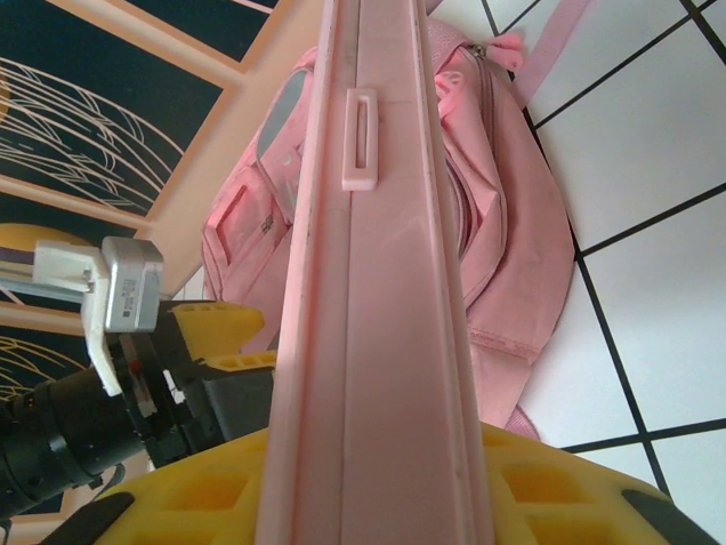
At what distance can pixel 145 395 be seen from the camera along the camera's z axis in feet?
0.771

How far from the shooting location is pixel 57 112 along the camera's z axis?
0.547 meters

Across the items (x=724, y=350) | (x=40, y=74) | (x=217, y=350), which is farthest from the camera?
(x=40, y=74)

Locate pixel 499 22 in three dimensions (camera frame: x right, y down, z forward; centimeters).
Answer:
(10.8, -19.8, 35.7)

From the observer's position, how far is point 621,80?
26.6 centimetres

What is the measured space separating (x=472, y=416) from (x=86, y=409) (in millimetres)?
240

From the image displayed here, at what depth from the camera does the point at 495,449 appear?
0.074 metres

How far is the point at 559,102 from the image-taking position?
296 millimetres

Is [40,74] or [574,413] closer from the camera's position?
[574,413]

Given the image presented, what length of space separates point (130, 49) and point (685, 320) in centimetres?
55.3

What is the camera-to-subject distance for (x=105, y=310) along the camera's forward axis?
22.2 centimetres

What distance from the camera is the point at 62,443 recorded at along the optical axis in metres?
0.224

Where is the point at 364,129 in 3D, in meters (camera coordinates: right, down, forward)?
(0.000, -0.027, 0.085)

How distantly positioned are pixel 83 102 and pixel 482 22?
463mm

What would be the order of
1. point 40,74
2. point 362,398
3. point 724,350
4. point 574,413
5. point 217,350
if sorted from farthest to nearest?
point 40,74, point 217,350, point 574,413, point 724,350, point 362,398

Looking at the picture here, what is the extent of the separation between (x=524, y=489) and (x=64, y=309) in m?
1.002

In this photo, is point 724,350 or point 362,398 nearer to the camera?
point 362,398

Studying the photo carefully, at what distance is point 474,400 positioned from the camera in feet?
0.202

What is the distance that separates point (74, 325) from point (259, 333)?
2.282 feet

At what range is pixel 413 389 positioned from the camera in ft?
0.199

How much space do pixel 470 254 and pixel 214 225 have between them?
0.364m

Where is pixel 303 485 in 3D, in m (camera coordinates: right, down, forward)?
(-0.008, 0.027, 0.056)
